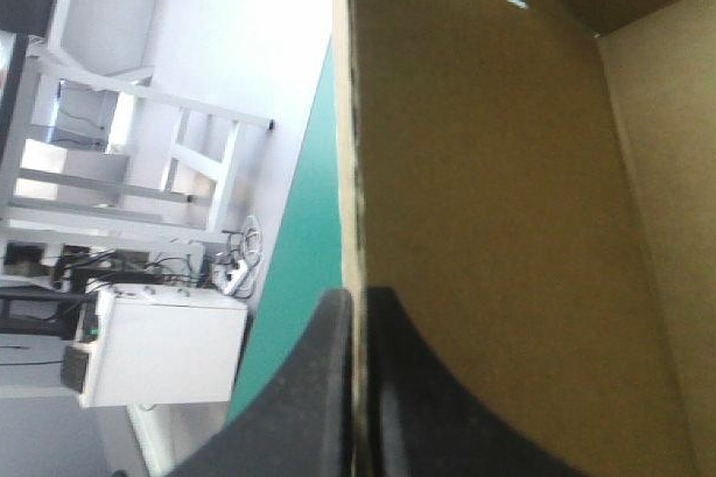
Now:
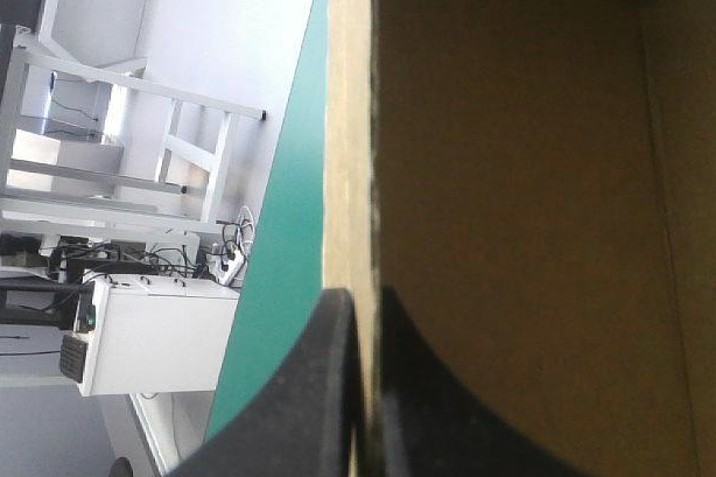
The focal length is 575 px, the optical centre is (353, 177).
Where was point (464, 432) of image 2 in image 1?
on the gripper
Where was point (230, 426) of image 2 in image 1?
on the gripper
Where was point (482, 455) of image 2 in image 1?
on the gripper
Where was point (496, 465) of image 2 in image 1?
on the gripper
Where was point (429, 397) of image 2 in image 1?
on the gripper
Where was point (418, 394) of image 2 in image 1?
on the gripper
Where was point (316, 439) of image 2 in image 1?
on the gripper
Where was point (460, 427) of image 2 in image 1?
on the gripper
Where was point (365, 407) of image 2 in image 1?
on the gripper
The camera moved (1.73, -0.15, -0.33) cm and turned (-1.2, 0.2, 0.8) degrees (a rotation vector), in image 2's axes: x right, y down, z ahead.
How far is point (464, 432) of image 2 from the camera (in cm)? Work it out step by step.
In image 1: it moves with the camera, so can't triangulate
Depth ≈ 6.8 cm
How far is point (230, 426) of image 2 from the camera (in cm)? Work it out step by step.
In image 1: it moves with the camera, so can't triangulate
Depth ≈ 7.2 cm
